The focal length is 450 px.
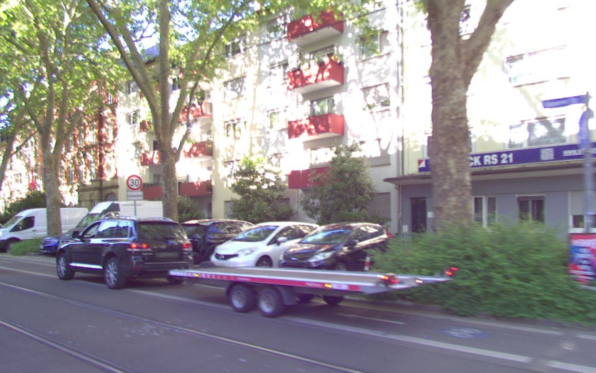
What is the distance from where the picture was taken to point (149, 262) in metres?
10.3

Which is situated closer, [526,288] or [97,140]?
[526,288]

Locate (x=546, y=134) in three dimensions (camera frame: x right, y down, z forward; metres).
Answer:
(10.45, -2.12, 19.05)

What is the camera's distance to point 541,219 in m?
18.5

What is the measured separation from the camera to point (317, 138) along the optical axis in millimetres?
25074

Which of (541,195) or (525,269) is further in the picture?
(541,195)

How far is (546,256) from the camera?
26.5 feet

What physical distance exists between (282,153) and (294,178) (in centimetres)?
303

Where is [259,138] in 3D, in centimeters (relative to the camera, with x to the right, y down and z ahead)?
(-254, -304, 2958)

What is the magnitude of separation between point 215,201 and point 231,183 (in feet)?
6.15

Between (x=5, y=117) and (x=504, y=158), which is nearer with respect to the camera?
(x=504, y=158)

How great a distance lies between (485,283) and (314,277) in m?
2.98

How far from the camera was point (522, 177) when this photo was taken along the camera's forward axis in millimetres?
18213

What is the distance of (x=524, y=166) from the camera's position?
57.7 ft

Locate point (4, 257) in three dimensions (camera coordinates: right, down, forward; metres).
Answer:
(-15.84, 3.72, 23.83)

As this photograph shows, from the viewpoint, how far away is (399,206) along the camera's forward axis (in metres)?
22.5

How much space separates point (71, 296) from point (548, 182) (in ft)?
57.6

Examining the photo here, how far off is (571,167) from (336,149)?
9.93m

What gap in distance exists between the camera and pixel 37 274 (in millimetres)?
15407

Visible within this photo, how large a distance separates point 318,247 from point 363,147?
46.6 ft

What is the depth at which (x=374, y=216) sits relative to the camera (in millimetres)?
21226

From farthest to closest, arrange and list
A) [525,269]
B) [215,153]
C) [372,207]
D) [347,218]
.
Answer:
1. [215,153]
2. [372,207]
3. [347,218]
4. [525,269]

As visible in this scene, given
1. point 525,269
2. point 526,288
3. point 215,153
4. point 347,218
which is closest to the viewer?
point 526,288
